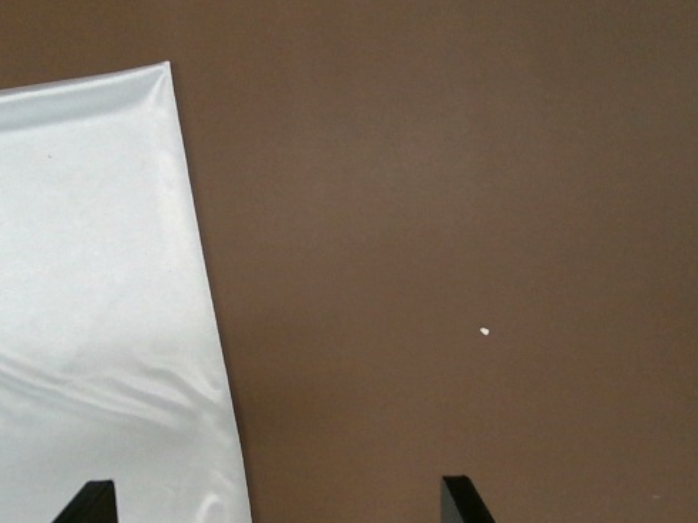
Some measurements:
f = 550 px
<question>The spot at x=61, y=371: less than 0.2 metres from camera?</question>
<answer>No</answer>
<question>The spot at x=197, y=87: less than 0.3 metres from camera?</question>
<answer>No</answer>
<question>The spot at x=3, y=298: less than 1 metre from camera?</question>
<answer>Yes</answer>
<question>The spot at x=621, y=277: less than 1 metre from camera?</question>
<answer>Yes</answer>
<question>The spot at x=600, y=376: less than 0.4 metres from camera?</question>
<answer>No</answer>
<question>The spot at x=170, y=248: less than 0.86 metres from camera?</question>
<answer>Yes</answer>
